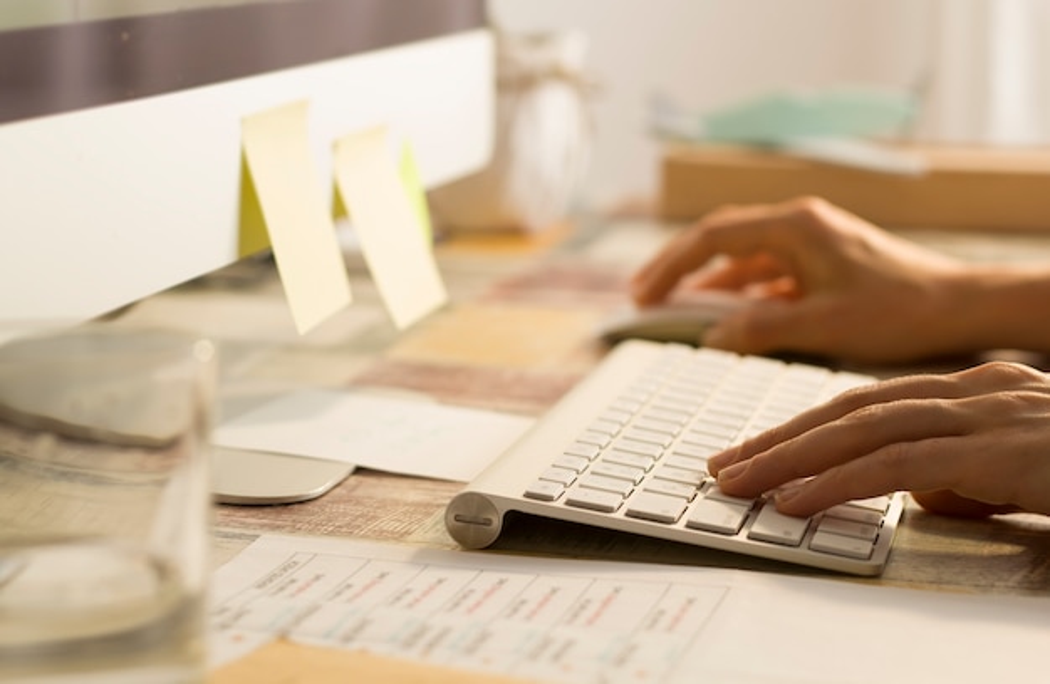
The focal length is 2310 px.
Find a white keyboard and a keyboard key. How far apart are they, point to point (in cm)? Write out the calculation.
White keyboard: pixel (666, 455), depth ≈ 70.9 cm
Keyboard key: pixel (656, 507), depth ≈ 66.5 cm
Offset across the image ≈ 1.4 cm
Depth offset = 70.9 − 66.5 = 4.4 cm
Total distance = √(offset across the image² + depth offset²) = √(1.4² + 4.4²) = 4.6 cm
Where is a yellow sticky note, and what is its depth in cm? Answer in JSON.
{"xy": [296, 213], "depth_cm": 77.5}
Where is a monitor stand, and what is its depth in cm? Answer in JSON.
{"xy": [270, 476], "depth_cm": 72.2}
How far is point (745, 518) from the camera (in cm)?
66.7
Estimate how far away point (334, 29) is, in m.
0.803
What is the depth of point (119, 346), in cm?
54.7
